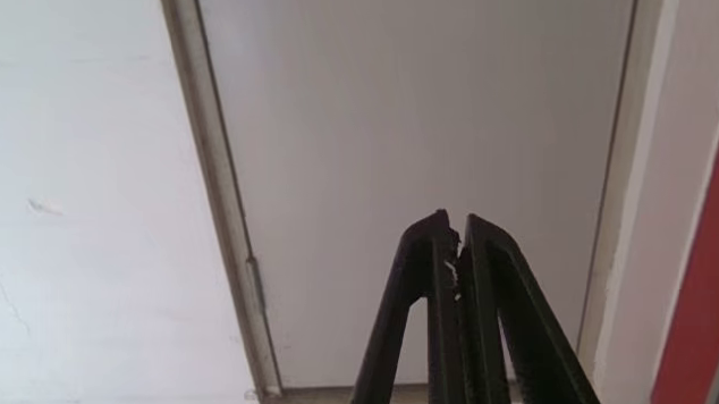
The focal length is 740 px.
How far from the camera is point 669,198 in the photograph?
0.928 metres

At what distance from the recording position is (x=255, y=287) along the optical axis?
3.519 feet

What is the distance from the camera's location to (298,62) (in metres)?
0.876

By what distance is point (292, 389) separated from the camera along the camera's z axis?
121.0cm

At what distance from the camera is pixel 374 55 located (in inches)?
34.18

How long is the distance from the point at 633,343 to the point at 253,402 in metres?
0.604

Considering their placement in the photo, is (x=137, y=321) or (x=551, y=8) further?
(x=137, y=321)

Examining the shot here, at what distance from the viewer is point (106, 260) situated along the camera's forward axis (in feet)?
3.333

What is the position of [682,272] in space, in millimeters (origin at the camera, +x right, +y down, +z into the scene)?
(443, 97, 990)

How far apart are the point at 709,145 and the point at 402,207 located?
0.388 meters

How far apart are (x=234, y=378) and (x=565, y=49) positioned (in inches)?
27.23

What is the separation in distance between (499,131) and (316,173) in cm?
23.6

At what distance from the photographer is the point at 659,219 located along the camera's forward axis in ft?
3.108

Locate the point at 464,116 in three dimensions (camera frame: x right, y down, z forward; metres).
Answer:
(0.129, -0.104, 0.912)

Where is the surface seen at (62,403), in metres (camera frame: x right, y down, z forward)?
(-0.482, 0.328, 1.196)

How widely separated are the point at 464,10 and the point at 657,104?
251mm

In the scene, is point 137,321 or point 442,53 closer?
point 442,53

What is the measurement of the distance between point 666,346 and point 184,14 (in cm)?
79.8

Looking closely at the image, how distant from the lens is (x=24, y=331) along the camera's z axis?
110.3 cm

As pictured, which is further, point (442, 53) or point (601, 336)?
point (601, 336)

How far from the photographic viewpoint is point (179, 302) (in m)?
1.058
